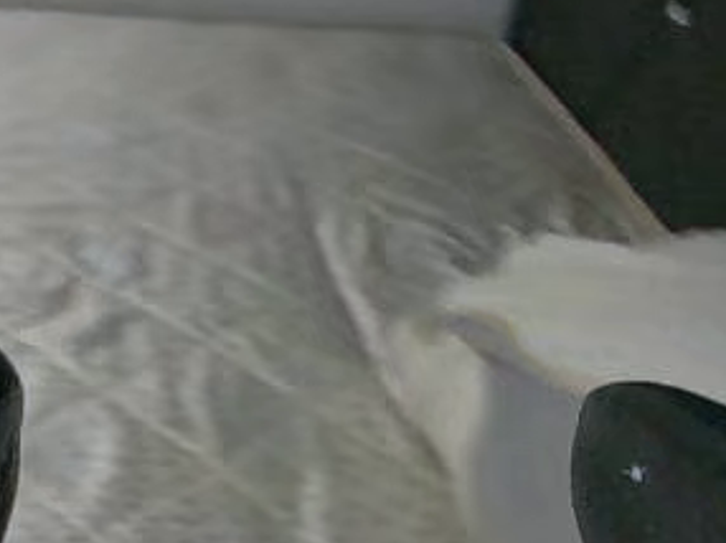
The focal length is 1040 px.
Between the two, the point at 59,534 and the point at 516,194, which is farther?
the point at 516,194

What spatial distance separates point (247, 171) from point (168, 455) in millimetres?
417

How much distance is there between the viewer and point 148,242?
0.852m

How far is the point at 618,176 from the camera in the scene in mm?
1085

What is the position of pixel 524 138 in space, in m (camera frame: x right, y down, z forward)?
(0.168, -0.139, 1.146)

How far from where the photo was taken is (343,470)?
0.650 metres

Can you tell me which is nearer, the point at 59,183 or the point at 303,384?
the point at 303,384

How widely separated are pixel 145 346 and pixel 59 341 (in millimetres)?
61

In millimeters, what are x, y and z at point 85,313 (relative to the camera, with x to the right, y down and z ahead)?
(-203, 30, 749)

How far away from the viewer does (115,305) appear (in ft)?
2.511

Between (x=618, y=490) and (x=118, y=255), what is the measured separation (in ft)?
2.501

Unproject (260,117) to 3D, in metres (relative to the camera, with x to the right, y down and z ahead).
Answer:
(-0.109, -0.161, 1.105)

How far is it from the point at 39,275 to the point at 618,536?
0.737 meters

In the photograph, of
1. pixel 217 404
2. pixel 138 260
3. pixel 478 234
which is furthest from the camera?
pixel 478 234

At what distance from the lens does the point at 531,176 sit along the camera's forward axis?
106.6 cm

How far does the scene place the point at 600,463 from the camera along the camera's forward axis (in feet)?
0.339

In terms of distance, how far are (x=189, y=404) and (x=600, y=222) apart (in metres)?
0.482

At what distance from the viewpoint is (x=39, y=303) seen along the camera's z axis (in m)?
0.749

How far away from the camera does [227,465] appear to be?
2.080 ft

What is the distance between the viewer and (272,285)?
824mm

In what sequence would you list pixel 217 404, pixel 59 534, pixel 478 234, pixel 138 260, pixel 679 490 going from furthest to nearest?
pixel 478 234 → pixel 138 260 → pixel 217 404 → pixel 59 534 → pixel 679 490

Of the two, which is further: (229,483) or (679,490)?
(229,483)

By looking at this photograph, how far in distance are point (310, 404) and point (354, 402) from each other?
0.031 metres
